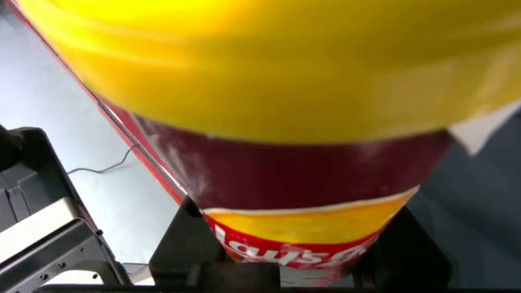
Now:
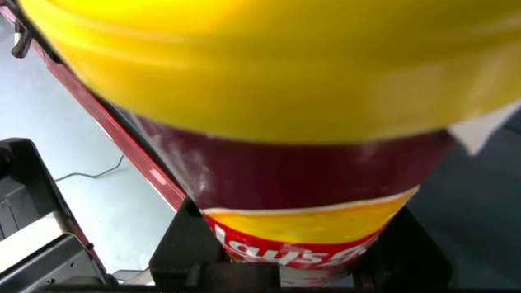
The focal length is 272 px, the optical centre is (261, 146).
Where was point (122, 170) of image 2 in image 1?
[126, 166]
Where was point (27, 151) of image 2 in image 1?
[39, 139]
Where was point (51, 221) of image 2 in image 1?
[62, 206]
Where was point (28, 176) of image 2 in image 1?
[39, 163]
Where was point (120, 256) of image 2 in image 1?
[124, 251]
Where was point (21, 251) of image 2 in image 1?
[33, 234]
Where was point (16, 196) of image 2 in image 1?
[28, 182]
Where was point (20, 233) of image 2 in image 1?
[32, 217]
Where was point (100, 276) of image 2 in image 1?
[110, 261]
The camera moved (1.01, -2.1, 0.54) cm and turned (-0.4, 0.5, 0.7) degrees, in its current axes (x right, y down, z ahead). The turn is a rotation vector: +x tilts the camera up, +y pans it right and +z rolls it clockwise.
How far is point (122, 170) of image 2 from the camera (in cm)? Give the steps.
Same point in image 1: (126, 166)
Lens distortion: small
Without the rotation = (126, 166) rotated by (0.4, -0.5, -0.7) degrees = (123, 166)
Parallax in y = 166 - 170 = -4 px, too small to triangulate
Depth ~ 135.5 cm
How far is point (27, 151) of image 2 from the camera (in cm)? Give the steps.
Same point in image 1: (39, 139)
Lens distortion: small
Without the rotation = (39, 139) rotated by (0.4, -0.5, -0.7) degrees = (35, 140)
Parallax in y = 140 - 151 = -11 px
Pixels from centre = 140 - 146 = -6 px
Depth = (focal length * move down - pixels from centre * move ahead) / parallax = (272 * (-2.1) - (-6) * 0.54) / (-11) = (-571.2 - (-3.24)) / (-11) = -567.96 / (-11) = 51.6 cm
